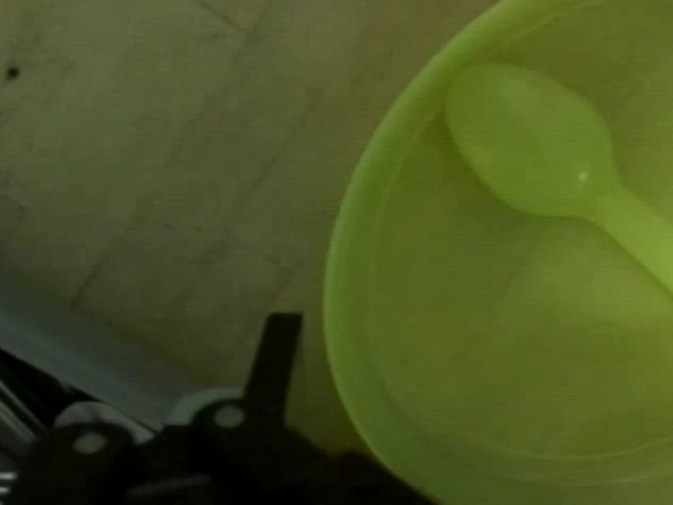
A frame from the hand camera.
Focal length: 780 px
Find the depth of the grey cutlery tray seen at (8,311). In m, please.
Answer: I'd estimate 0.180 m.
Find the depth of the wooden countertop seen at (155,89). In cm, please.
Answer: 20.0 cm from the camera.
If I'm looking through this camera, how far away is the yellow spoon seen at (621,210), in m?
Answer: Somewhere near 0.227 m.
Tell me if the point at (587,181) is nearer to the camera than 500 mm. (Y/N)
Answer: Y
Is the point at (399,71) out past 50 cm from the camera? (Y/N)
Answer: N
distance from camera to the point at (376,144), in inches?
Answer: Estimated at 8.2 in.
